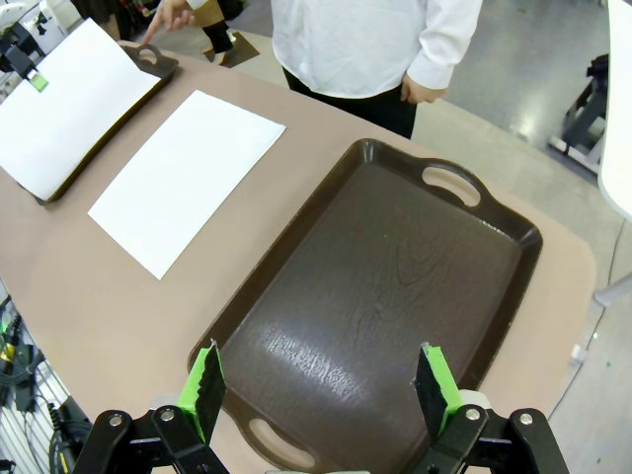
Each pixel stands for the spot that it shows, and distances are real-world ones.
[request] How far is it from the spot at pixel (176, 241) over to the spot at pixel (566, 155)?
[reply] 192.2cm
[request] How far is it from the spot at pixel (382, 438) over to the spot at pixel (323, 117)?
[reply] 45.9cm
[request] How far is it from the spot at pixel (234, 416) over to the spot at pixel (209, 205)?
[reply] 28.7cm
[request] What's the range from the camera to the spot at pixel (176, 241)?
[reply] 47.5cm
